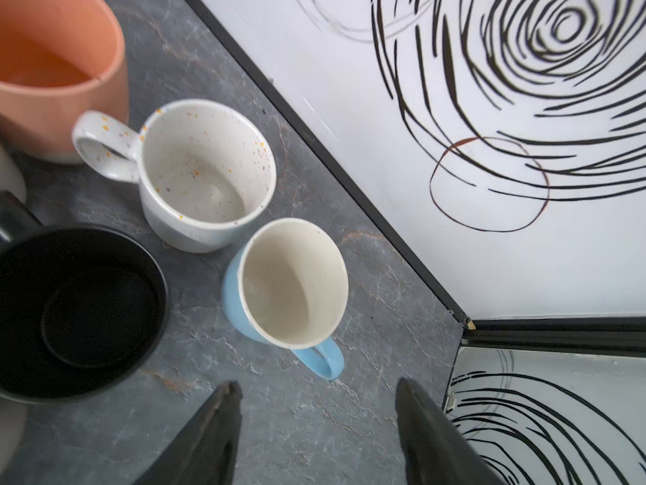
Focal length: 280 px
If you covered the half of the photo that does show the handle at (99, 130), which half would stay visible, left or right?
Right

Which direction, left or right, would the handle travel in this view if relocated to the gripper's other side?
Right

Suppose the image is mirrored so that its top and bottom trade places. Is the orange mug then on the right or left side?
Left

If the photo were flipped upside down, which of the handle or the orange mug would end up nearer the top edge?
The handle

